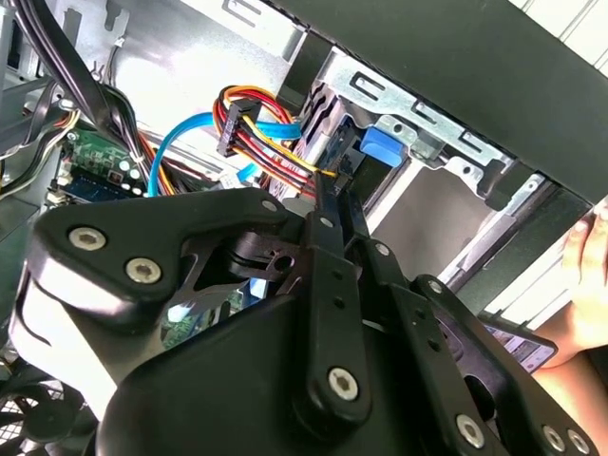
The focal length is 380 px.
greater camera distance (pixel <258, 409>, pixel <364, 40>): pixel <364, 40>
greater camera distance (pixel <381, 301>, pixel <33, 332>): pixel <381, 301>
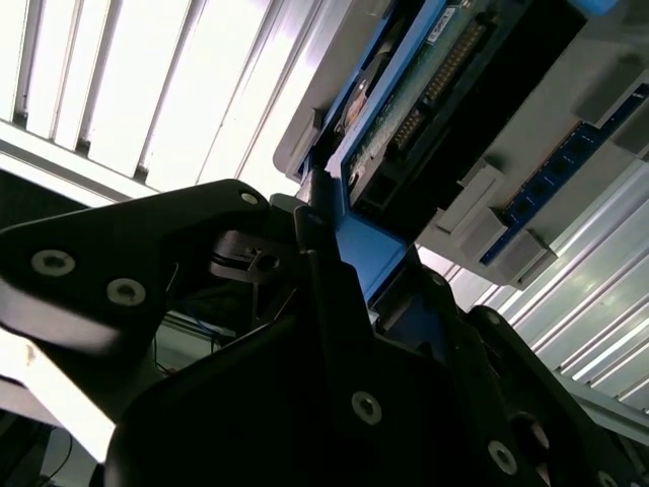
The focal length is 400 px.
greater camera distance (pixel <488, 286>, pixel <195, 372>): pixel <488, 286>
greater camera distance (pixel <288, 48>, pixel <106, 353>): pixel <288, 48>
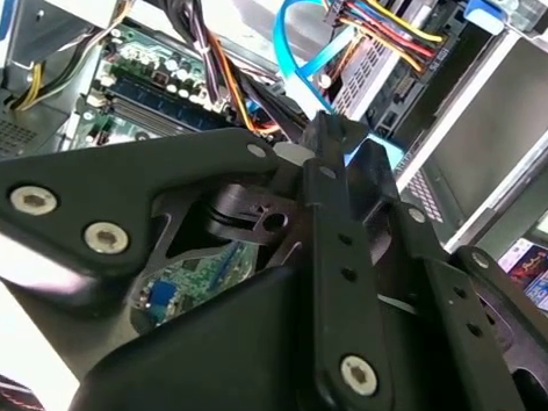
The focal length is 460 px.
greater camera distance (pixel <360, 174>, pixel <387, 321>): pixel <360, 174>
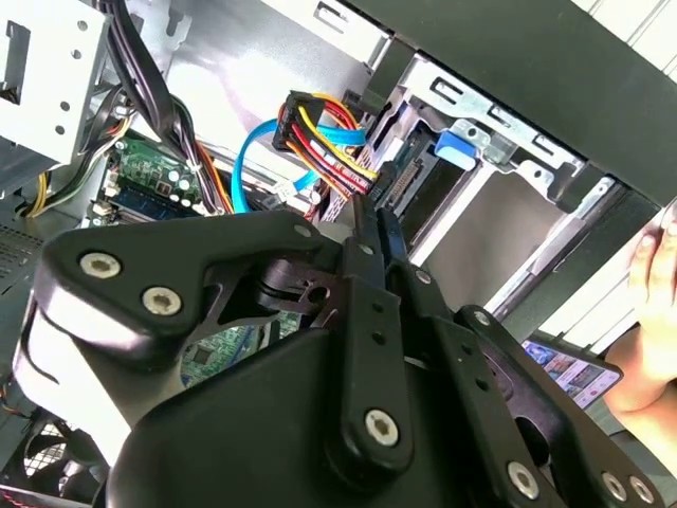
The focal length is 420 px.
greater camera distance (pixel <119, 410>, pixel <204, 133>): pixel <204, 133>
